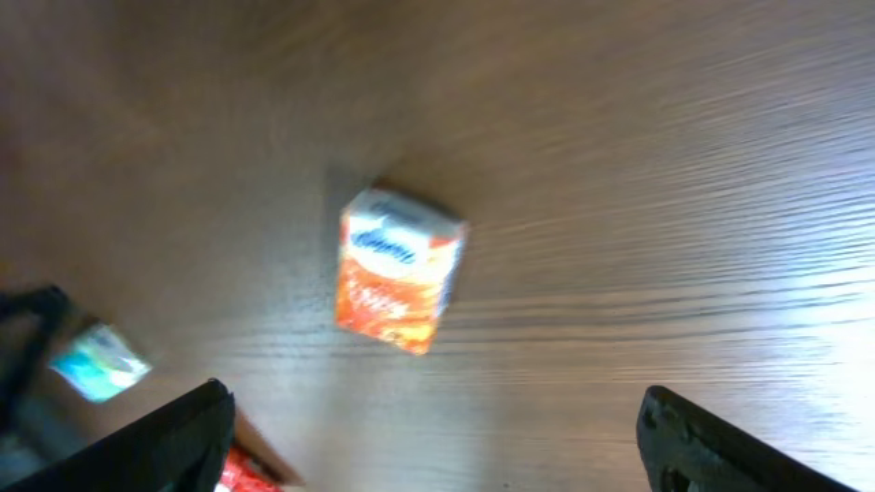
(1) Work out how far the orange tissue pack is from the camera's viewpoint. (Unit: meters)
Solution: 0.200 meters
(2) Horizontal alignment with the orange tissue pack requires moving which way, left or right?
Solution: left
